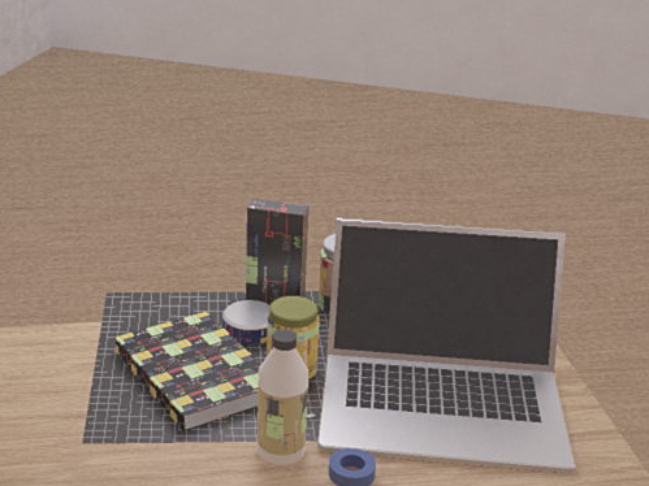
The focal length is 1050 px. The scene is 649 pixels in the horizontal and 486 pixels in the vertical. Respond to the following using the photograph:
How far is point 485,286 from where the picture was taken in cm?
155.2

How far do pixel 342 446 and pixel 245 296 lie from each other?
1.399 feet

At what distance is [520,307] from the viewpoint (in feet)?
5.089

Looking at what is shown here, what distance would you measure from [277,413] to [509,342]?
410mm

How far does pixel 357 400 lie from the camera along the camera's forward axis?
4.790ft

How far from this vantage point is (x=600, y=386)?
2.847m

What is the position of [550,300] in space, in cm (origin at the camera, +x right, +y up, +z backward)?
(32.5, -8.4, -154.9)

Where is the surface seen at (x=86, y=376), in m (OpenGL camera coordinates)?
(-0.343, -0.193, -1.501)

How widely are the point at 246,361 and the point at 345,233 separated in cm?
23.9

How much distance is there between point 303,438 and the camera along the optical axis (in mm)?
1352

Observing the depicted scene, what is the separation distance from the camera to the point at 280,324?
4.820ft

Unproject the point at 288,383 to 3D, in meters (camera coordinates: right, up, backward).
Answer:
(-0.045, -0.173, -1.293)

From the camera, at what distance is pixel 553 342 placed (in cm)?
155.1

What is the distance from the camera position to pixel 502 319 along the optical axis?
155.2cm

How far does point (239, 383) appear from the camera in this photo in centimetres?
145.9

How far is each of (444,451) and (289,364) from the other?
244 millimetres
